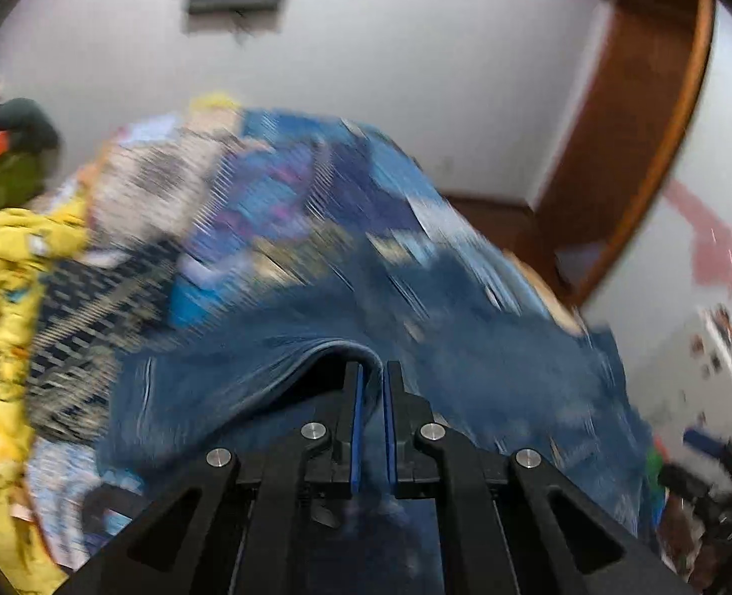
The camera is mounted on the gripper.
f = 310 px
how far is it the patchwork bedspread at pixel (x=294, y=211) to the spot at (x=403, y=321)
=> 23.8 cm
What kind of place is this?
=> It looks like a bedroom, with a bed under a patchwork cover.
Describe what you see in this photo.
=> Dark gripper fingers with blue inner edges reach over a bed covered in a colourful patchwork of cloth, with a dark blue garment or piece of fabric bunched up beneath them. Yellow fabric lies along the left side. Behind the bed are a pale wall and a brown door, and parts of the picture are blurry.
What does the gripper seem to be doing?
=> Handling or folding dark blue clothing
